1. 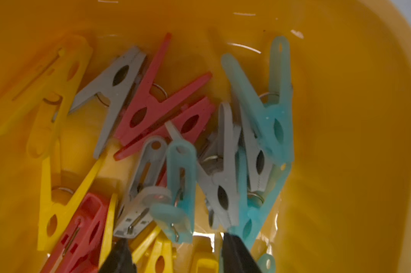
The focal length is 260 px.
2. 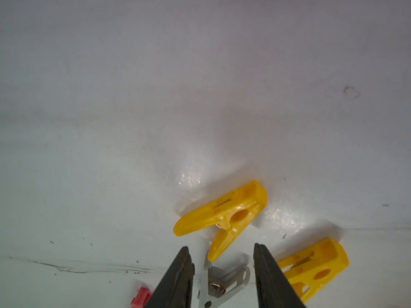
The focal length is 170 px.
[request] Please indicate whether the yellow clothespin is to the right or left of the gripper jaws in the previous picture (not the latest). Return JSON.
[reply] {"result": "left"}
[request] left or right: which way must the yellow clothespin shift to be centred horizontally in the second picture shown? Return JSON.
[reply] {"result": "left"}
